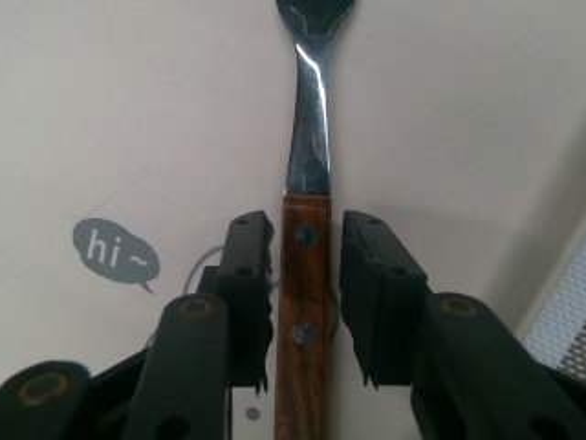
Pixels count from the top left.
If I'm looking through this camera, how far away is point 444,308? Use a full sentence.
Point 444,308 sits 2.7 inches from the camera.
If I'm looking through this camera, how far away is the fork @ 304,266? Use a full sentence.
The fork @ 304,266 sits 3.5 inches from the camera.
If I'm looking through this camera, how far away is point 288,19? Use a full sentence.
Point 288,19 sits 3.7 inches from the camera.
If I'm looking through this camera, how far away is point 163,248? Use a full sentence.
Point 163,248 sits 4.9 inches from the camera.
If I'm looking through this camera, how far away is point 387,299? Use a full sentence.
Point 387,299 sits 2.8 inches from the camera.
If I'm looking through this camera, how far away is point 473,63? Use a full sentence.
Point 473,63 sits 4.3 inches from the camera.
